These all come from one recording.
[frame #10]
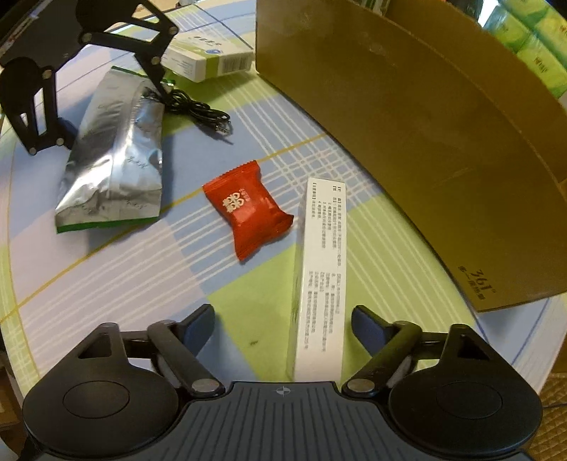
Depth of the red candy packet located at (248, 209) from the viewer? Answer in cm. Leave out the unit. 18.0
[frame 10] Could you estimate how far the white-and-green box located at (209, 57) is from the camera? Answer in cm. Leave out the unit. 19.6
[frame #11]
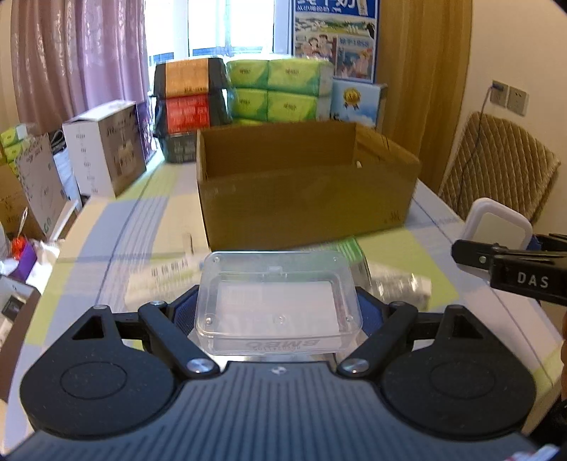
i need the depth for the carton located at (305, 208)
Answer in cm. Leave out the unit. 33.1
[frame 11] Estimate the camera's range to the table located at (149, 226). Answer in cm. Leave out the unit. 42.1
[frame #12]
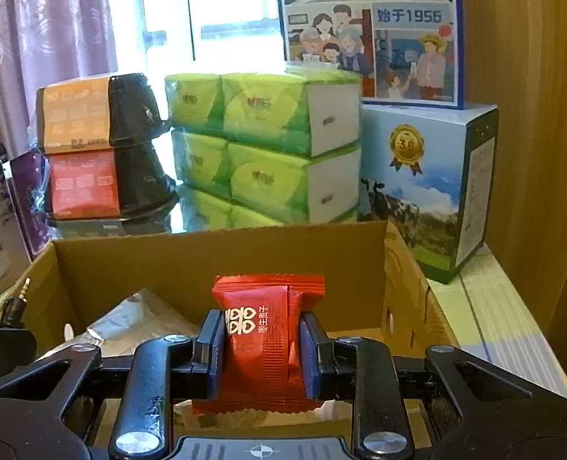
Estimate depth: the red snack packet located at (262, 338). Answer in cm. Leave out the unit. 11.0
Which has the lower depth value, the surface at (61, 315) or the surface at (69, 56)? surface at (61, 315)
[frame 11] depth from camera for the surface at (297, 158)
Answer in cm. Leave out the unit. 50.5
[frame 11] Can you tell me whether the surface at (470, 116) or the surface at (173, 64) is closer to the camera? surface at (173, 64)
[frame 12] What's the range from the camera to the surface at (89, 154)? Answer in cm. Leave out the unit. 48.8
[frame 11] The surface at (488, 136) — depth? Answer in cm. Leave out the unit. 72.9
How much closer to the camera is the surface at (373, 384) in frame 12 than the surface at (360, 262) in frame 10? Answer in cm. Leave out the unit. 11.2
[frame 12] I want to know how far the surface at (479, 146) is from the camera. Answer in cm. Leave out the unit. 44.3
